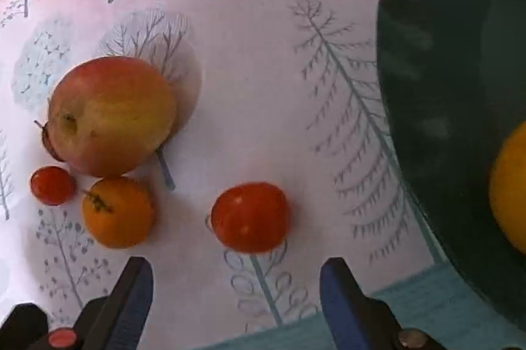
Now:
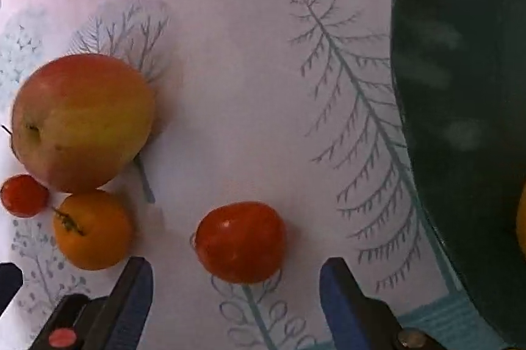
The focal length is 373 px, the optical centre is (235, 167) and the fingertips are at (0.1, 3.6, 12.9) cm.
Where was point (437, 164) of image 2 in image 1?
[419, 150]
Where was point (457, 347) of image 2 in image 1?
[449, 325]
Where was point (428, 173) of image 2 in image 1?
[412, 159]
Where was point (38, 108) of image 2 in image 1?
[75, 101]
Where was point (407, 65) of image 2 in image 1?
[391, 65]
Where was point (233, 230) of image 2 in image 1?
[244, 206]
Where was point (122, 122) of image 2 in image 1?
[148, 115]
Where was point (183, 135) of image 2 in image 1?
[201, 129]
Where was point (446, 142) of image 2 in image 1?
[425, 130]
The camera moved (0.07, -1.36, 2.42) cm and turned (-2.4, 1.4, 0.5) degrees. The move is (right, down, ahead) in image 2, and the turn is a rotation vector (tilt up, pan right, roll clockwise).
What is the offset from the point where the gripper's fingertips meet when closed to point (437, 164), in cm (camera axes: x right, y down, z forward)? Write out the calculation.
Same point in image 1: (419, 150)
Lens distortion: too large to triangulate
Estimated depth ≈ 11.0 cm
Right of the camera ≈ 6.6 cm
Down from the camera ≈ -0.1 cm
From the fingertips = (right, down, depth) − fingertips = (6.6, -0.1, 11.0) − (0.1, 3.6, 12.9) = (6.5, -3.7, -1.9) cm
If I closed now, would that point be between the fingertips? no
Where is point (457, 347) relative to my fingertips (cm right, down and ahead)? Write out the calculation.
Same point in image 1: (449, 325)
Lens distortion: too large to triangulate
Estimated depth ≈ 12.0 cm
Right of the camera ≈ 9.1 cm
Down from the camera ≈ 7.3 cm
From the fingertips = (right, down, depth) − fingertips = (9.1, 7.3, 12.0) − (0.1, 3.6, 12.9) = (9.0, 3.7, -0.9) cm
If I closed now, would that point be between the fingertips? no
